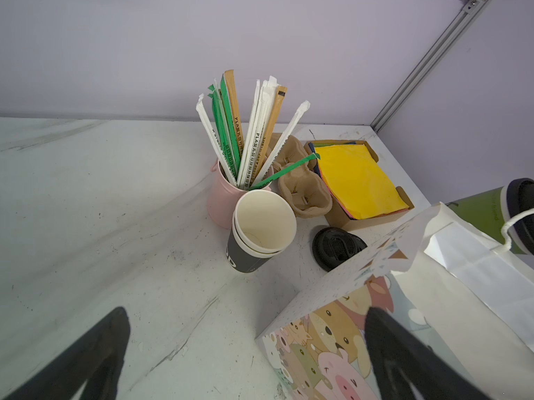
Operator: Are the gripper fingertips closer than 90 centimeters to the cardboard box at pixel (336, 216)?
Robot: Yes.
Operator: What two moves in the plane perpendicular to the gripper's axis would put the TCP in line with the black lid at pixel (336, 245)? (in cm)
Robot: Right by 16.4 centimeters, down by 20.8 centimeters.
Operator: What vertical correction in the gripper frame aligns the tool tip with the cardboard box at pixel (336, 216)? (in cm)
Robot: Down by 18.2 centimeters.
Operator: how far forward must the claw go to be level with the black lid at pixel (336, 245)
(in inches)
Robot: About 11.5 inches.
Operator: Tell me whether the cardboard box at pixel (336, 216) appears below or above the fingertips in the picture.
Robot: Above.
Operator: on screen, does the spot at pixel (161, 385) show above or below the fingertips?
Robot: Below.
